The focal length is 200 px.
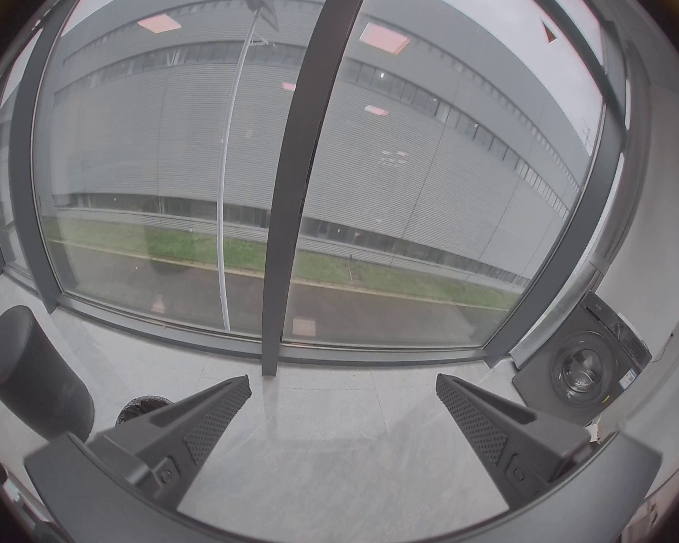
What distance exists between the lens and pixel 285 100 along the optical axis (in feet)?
1.386

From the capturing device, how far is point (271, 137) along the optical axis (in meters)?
0.470

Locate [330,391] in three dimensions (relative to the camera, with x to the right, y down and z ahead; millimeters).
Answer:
(-40, 534, 805)

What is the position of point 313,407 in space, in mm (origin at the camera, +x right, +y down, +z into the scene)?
(-106, 565, 723)

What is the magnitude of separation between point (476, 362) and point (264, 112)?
1.761 meters

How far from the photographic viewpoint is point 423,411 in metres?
0.799

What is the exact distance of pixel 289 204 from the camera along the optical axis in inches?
16.84

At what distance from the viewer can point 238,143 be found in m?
0.463

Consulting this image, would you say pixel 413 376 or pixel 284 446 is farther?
pixel 413 376

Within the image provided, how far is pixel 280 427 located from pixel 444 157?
1098mm

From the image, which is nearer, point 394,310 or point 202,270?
point 202,270

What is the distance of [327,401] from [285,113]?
1.036 metres

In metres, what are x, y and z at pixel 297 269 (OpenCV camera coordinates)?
(-0.147, -0.008, 0.694)

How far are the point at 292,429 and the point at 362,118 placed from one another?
1.052 metres

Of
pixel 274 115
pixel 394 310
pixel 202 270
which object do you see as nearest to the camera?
pixel 274 115

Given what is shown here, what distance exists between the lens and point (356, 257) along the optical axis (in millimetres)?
700

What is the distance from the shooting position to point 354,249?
26.90 inches

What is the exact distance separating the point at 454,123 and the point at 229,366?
4.015ft

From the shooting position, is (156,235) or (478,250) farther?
(478,250)

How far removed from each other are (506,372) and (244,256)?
1.869 m

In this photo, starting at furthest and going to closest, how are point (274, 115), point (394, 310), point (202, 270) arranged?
point (394, 310), point (202, 270), point (274, 115)

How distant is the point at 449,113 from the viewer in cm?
45.1

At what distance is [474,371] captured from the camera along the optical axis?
1099 millimetres
